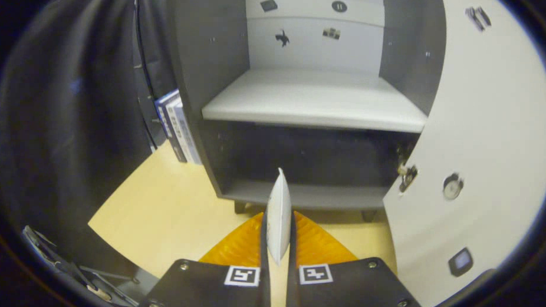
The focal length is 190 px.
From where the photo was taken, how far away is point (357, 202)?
0.341 m

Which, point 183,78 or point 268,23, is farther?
point 268,23

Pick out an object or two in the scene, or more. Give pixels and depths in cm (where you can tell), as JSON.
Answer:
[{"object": "orange mat", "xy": [245, 244]}, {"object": "white back panel", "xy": [316, 29], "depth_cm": 35.1}, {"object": "wooden table", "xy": [168, 211], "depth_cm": 47.7}, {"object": "grey cabinet", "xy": [204, 40], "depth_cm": 22.3}, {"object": "round knob", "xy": [452, 186]}, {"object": "latch", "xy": [405, 175], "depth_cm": 24.2}]

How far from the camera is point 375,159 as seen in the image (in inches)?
16.88

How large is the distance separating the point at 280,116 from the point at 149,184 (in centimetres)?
56.7

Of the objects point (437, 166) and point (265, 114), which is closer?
point (437, 166)

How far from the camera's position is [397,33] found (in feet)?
0.835

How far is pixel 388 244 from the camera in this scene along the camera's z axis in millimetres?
367

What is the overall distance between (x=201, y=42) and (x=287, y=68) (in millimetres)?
262

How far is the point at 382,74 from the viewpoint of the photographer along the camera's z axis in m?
0.375

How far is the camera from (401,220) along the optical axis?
0.232 m

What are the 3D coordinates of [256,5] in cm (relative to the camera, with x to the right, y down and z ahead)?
(-4.3, -39.8, 32.4)

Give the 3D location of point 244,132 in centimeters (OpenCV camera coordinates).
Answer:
(-7.0, -5.9, 47.6)

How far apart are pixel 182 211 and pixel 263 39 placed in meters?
0.562

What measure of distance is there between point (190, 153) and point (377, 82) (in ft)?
1.964

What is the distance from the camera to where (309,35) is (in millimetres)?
365

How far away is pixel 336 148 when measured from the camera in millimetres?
479
